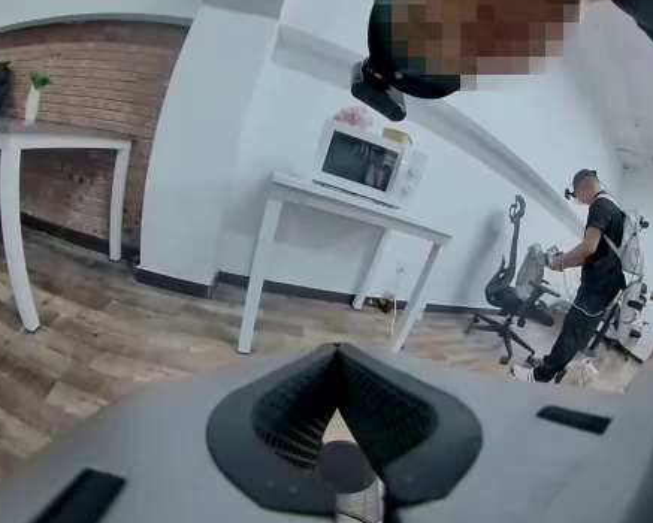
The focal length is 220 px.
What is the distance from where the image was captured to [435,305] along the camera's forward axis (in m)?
1.87

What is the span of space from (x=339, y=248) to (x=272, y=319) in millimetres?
606

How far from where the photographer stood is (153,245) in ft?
3.38

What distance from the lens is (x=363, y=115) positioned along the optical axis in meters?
0.76

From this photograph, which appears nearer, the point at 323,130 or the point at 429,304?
the point at 323,130

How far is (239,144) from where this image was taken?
944mm

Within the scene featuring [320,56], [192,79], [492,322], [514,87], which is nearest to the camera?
[192,79]

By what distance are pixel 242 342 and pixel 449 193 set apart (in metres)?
1.61

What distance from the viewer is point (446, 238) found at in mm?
916

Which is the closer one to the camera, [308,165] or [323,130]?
[323,130]

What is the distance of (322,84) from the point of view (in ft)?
3.35

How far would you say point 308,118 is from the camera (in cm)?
109.4

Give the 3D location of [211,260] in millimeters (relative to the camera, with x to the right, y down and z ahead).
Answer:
(-613, 5, 1134)

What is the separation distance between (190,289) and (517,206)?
242.2 cm

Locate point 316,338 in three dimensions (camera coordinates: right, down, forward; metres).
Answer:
(-0.058, 0.422, 1.211)

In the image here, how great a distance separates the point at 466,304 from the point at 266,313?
186.8cm

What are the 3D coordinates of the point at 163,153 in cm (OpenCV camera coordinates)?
(-78.6, -49.7, 86.6)

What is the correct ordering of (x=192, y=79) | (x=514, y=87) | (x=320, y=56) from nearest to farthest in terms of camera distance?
(x=192, y=79) < (x=320, y=56) < (x=514, y=87)

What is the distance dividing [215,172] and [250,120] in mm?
357

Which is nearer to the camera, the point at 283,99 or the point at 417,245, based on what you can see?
the point at 283,99

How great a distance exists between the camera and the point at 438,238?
0.91 m

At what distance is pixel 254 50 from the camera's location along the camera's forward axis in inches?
29.75

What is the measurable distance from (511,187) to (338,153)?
1810 millimetres
